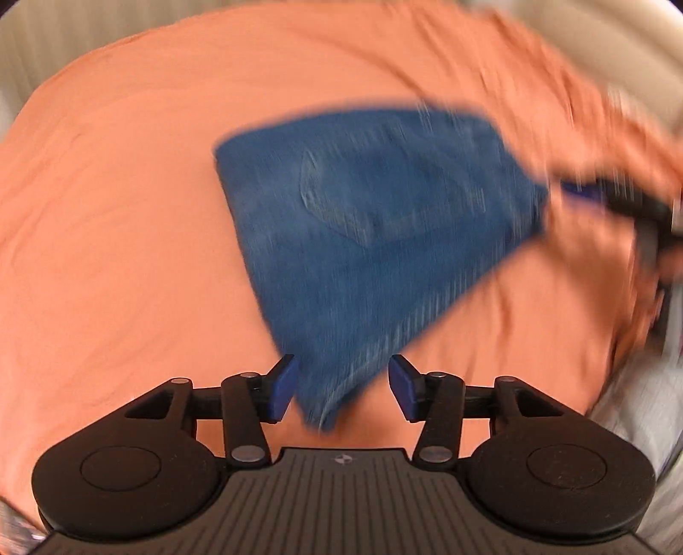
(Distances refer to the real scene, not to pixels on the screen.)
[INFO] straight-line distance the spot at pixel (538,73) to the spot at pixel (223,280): 84.9 cm
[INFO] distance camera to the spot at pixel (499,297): 23.8 cm
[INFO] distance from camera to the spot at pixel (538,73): 55.0 cm
